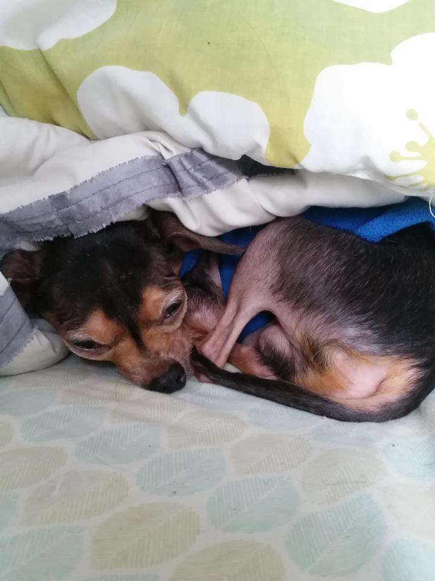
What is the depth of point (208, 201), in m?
0.28
